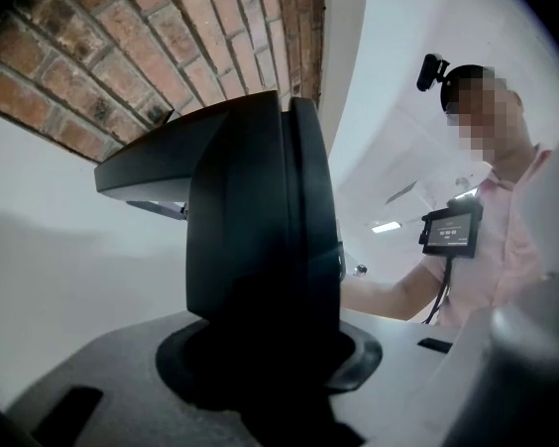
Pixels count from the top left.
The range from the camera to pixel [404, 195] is 213.7 cm.
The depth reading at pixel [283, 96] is 41.9 cm.
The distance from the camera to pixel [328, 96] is 47.4 cm.
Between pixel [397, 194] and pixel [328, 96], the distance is 269.5 cm.
